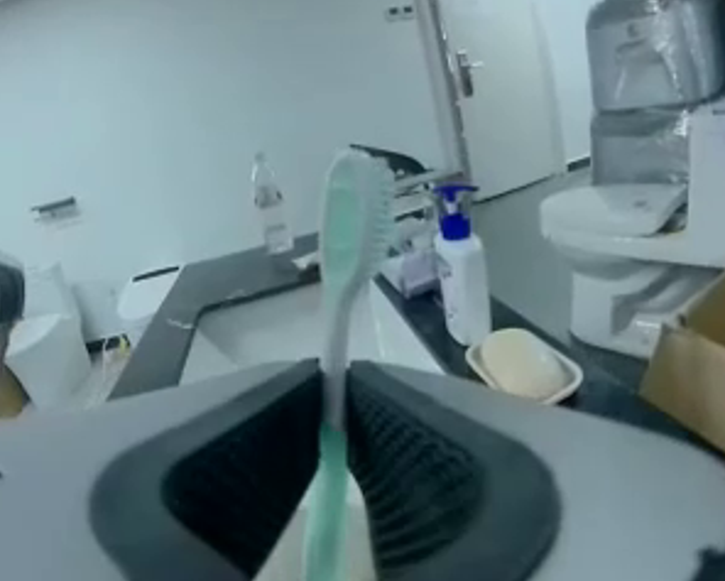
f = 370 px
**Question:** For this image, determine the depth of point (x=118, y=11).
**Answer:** 157 cm.

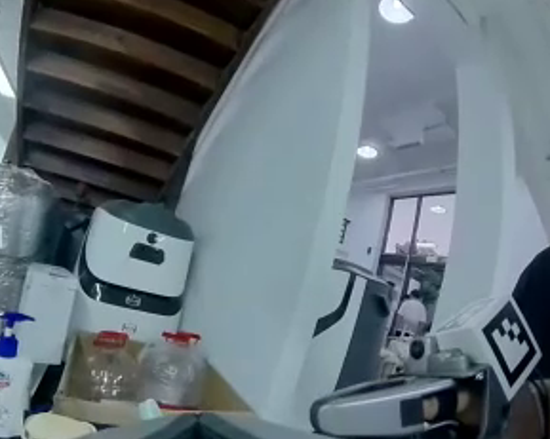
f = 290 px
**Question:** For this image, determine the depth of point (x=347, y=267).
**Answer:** 131 cm.

